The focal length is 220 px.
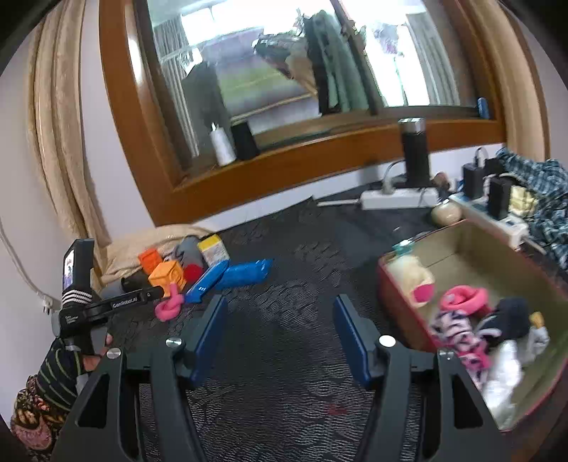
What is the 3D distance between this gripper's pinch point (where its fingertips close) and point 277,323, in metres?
0.158

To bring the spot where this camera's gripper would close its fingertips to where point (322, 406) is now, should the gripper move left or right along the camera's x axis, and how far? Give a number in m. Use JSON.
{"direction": "right", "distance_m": 0.039}

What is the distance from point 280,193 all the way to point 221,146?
21.6cm

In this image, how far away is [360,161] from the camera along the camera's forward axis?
0.589m

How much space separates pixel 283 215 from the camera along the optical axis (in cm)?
54.0

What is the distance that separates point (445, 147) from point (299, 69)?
770 millimetres

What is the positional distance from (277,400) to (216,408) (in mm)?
69

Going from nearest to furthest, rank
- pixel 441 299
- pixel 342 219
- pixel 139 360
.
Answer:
pixel 139 360 < pixel 441 299 < pixel 342 219

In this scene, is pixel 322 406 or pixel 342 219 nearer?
pixel 322 406

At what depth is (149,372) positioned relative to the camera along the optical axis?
5.5 cm

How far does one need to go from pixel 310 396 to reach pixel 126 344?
334mm

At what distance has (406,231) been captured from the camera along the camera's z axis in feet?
1.155

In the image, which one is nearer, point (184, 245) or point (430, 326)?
point (430, 326)

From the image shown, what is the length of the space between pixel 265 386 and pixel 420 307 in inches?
7.88

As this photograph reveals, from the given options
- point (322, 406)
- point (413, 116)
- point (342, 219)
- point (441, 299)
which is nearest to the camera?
point (322, 406)

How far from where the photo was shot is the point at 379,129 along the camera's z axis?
0.545m

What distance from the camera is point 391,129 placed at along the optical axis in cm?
54.5

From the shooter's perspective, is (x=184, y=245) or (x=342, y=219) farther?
(x=342, y=219)

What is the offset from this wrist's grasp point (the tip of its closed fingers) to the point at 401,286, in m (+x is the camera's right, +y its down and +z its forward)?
(0.128, 0.011, 0.072)

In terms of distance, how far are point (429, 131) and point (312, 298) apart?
0.712 metres

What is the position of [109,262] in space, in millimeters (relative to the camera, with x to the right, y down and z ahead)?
(-534, 63, 534)

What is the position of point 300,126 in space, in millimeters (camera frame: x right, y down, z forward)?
(68, -372, 628)

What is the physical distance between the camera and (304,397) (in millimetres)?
172

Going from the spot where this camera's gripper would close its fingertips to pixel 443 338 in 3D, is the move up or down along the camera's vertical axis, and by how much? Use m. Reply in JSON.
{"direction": "down", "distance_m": 0.047}

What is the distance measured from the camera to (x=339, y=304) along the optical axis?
10.4cm

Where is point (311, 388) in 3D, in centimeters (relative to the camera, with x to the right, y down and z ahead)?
(3.2, 14.5, 17.9)

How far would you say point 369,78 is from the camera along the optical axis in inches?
21.50
